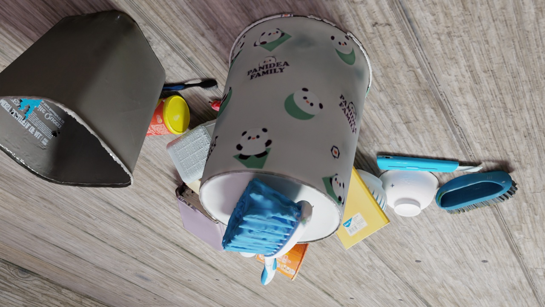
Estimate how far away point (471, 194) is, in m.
0.705
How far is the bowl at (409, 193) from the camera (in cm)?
78.4
